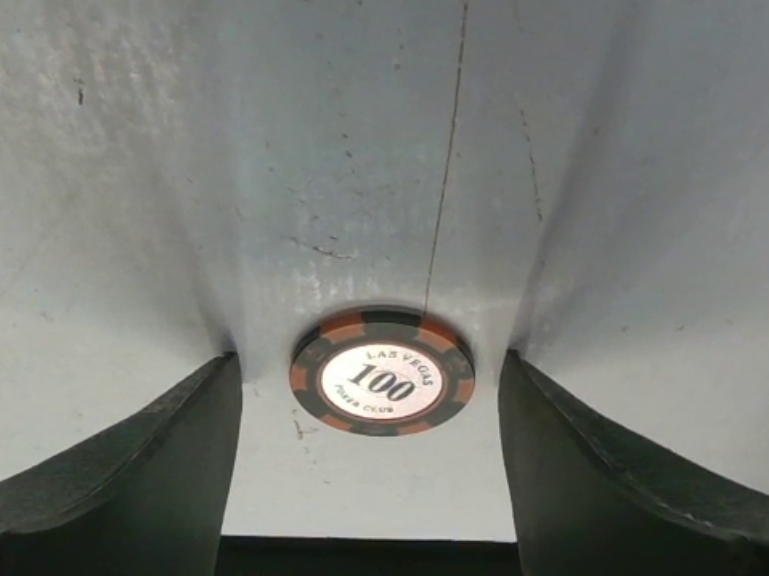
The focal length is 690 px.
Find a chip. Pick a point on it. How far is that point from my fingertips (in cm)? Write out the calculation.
Where the fingertips would meet: pixel (367, 375), depth ≈ 14.9 cm
Chip: pixel (381, 373), depth ≈ 14.8 cm
Forward = object depth − fingertip depth = 14.8 − 14.9 = -0.1 cm
Right of the fingertips ≈ 0.3 cm
Down from the fingertips ≈ -0.1 cm
Total distance = √(forward² + right² + down²) = √((-0.1)² + 0.3² + (-0.1)²) = 0.3 cm
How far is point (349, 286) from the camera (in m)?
0.133
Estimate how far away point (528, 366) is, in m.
0.134
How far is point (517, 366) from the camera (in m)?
0.135
